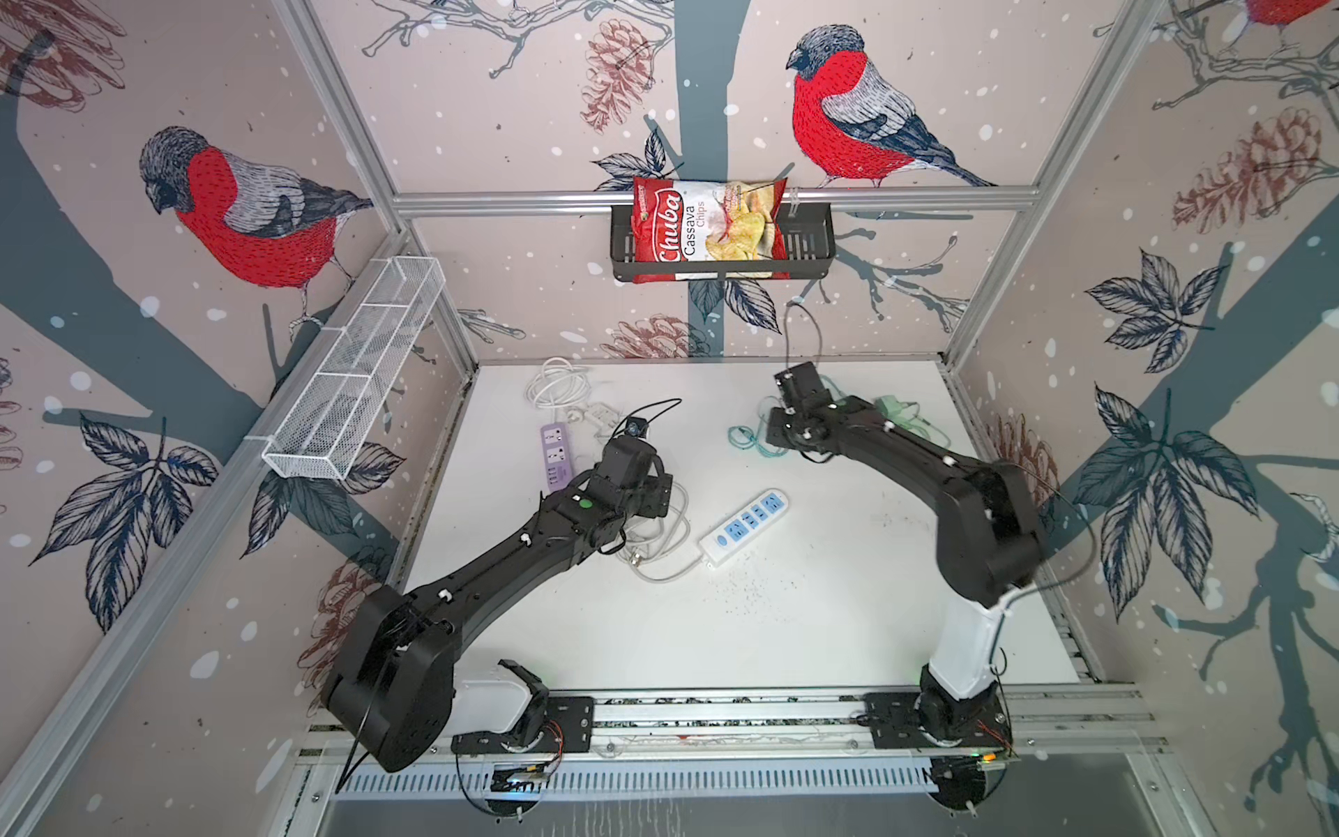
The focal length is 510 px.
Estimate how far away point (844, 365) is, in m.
1.27
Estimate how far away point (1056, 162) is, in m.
0.90
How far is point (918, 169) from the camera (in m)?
0.95
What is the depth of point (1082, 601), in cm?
87.9
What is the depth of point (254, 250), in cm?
68.6
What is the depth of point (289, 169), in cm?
74.3
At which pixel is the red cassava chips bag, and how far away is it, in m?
(673, 219), 0.909 m
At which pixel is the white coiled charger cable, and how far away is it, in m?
(566, 385), 1.195 m
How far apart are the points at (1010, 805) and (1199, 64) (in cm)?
102.3
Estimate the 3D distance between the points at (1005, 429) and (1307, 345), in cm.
54.4
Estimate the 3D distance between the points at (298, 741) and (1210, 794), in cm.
126.5
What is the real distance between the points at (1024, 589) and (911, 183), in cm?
75.8
